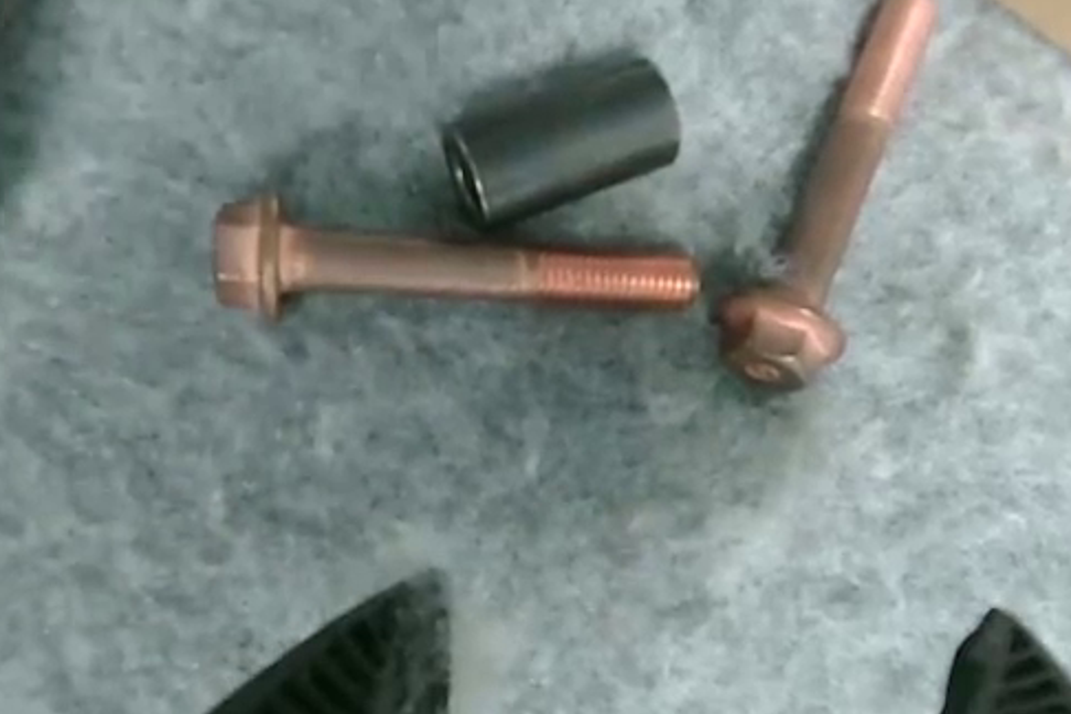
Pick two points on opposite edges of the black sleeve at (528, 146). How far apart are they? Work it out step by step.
Real size ≈ 3.6 cm
Endpoints: (451, 176), (671, 93)
Apparent size = √((671 - 451)² + (176 - 93)²) = 235 px
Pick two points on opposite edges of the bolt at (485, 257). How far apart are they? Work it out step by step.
Real size ≈ 7.2 cm
Endpoints: (214, 257), (686, 257)
Apparent size = 686 - 214 = 472 px
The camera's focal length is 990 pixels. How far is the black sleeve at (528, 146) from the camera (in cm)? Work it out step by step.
Distance = focal length · real size / apparent size = 990 · 3.6 / 235 = 15.2 cm
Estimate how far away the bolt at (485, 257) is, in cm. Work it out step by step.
Distance = focal length · real size / apparent size = 990 · 7.2 / 472 = 15.1 cm
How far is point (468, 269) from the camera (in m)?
0.151
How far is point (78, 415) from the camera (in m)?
0.149
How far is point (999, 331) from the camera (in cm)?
17.1
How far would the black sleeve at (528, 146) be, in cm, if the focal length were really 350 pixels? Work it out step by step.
Distance = focal length · real size / apparent size = 350 · 3.6 / 235 = 5.4 cm
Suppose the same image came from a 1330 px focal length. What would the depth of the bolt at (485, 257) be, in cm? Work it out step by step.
Distance = focal length · real size / apparent size = 1330 · 7.2 / 472 = 20.3 cm
